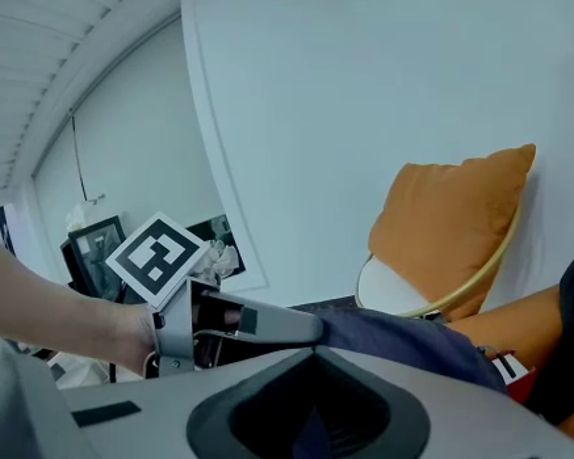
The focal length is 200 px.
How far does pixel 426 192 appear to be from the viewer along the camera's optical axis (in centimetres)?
45.1

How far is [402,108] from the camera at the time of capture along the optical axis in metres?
0.79

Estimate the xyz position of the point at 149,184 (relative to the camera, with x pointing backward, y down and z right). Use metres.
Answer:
(-1.456, -0.375, -1.096)

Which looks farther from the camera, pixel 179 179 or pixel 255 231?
pixel 179 179

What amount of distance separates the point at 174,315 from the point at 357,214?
3.241ft

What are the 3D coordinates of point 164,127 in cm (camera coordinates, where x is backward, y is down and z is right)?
(-132.6, -75.8, -90.9)

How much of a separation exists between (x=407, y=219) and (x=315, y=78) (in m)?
0.87

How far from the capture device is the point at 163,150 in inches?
53.71

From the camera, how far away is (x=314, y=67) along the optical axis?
0.88 metres

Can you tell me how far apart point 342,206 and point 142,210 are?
5.208 feet

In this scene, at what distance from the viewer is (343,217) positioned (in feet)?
3.35

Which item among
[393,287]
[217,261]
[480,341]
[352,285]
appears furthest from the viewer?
[217,261]

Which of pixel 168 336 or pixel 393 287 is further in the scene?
pixel 393 287

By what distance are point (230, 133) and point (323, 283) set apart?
1.03 metres

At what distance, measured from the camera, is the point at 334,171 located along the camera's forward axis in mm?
977

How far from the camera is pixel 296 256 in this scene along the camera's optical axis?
115.6 centimetres

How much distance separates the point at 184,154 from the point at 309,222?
101.3cm

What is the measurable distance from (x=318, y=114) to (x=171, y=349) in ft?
3.52

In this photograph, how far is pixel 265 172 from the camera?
107.8 cm

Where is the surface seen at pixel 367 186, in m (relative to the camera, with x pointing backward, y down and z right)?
(-0.948, -0.223, 0.398)

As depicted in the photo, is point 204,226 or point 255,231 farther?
point 204,226

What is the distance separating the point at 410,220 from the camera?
1.585ft

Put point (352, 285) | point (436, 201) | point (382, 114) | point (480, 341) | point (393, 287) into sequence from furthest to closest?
point (352, 285) → point (382, 114) → point (393, 287) → point (436, 201) → point (480, 341)
